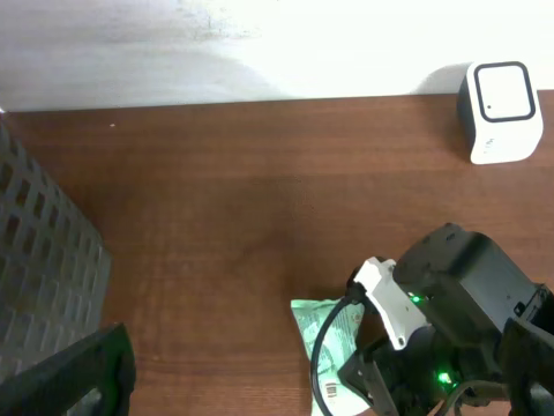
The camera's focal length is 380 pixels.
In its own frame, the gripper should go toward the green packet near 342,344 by 25 mm right and 235 mm down.
